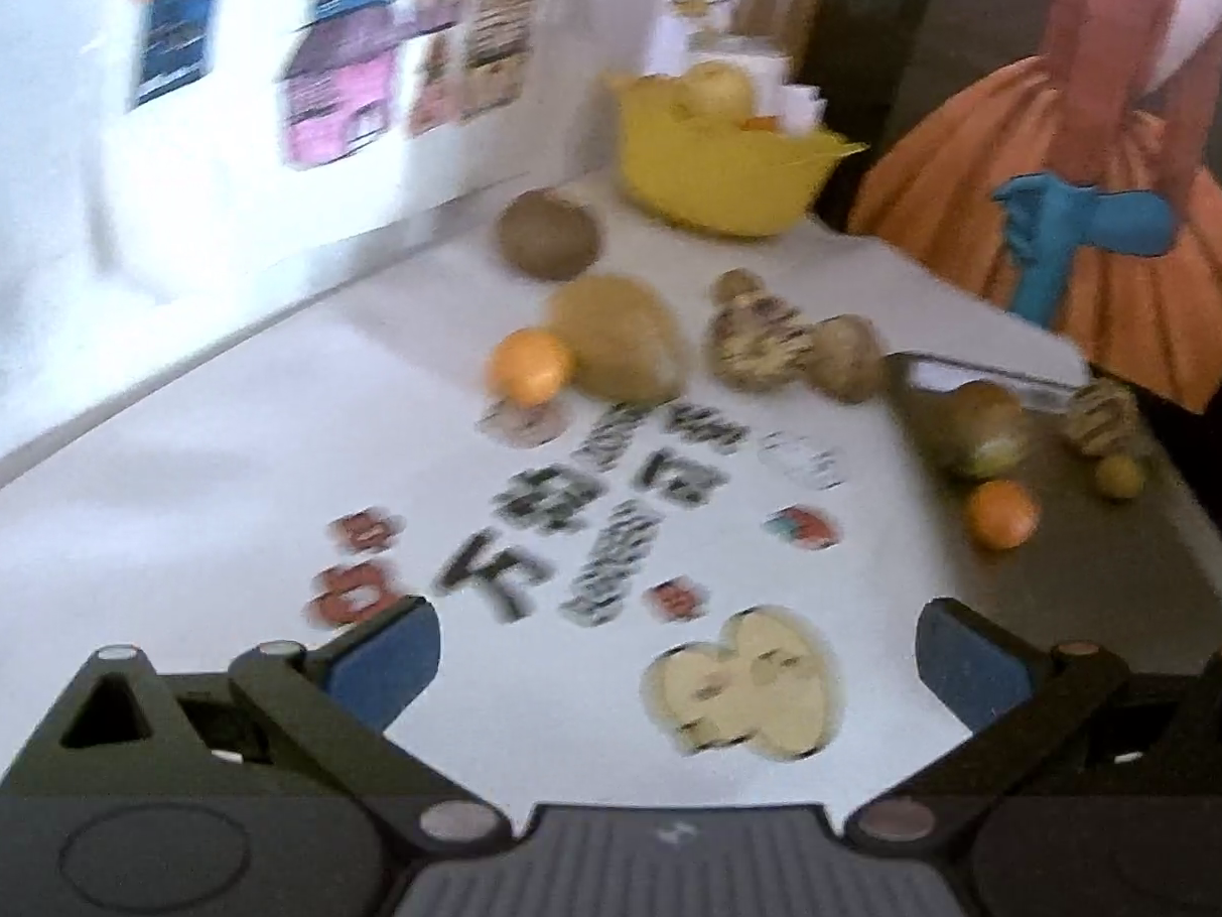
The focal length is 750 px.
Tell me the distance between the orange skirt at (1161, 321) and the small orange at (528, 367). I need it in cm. 91.8
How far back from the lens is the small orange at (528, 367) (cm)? 31.2
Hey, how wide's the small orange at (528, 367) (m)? 0.036
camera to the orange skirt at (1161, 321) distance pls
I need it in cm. 86.3
